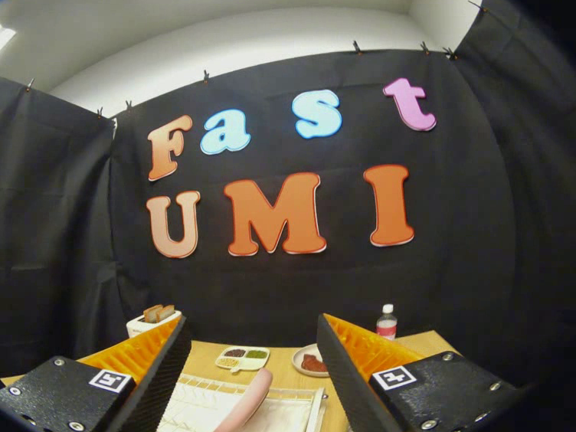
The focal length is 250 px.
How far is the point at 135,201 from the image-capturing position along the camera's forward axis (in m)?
0.976

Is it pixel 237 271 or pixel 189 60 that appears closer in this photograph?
pixel 237 271

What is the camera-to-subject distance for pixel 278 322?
0.776m

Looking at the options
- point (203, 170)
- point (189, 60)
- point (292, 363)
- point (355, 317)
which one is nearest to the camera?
point (292, 363)

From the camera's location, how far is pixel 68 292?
0.683 m

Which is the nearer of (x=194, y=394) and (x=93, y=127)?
(x=194, y=394)

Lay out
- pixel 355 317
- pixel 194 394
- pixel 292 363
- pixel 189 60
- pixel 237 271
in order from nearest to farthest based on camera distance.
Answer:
1. pixel 194 394
2. pixel 292 363
3. pixel 355 317
4. pixel 237 271
5. pixel 189 60

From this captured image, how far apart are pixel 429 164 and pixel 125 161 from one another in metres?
1.330

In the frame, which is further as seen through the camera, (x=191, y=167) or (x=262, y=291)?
(x=191, y=167)

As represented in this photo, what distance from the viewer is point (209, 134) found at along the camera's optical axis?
0.945 metres

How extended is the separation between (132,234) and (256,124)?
29.95 inches

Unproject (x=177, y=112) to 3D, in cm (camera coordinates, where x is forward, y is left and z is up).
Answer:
(101.2, 50.7, 57.1)

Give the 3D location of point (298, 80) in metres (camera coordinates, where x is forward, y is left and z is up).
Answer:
(0.906, -0.064, 0.647)

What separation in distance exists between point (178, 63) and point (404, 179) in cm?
198.2

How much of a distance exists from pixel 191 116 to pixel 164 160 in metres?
0.261

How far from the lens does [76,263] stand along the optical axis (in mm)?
761

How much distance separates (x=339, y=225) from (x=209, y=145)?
2.014 feet

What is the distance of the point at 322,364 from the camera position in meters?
0.563

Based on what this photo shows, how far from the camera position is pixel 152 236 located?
0.930 meters

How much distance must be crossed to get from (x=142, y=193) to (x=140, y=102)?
850mm

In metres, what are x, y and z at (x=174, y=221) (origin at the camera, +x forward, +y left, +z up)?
(0.915, 0.445, -0.026)

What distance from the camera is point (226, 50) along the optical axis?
1472 millimetres

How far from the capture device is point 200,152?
939mm
